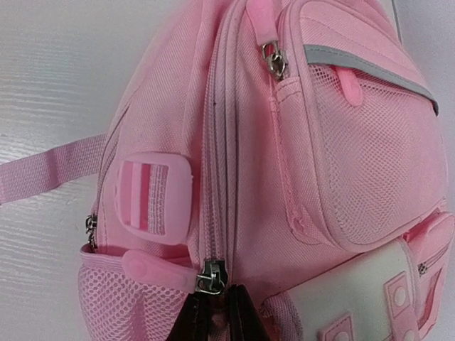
Sideways move to line up with the grey reflective strip @ 318,55, please. Use inches. 1.7 inches to the right
What left-right and up-down translation of the end effector aligns it with the bag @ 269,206, leaving depth alone, in inches? 0.7 inches to the right; 1.3 inches up
In the wrist camera image, what side-to-side and up-down translation aligns the tool tip with the metal zip slider @ 212,280, in inches? 0.2 inches to the left; 0.7 inches up
Project the fingertip-to-grey reflective strip @ 318,55 vector onto the approach axis: how long is it, in inches? Approximately 2.1 inches
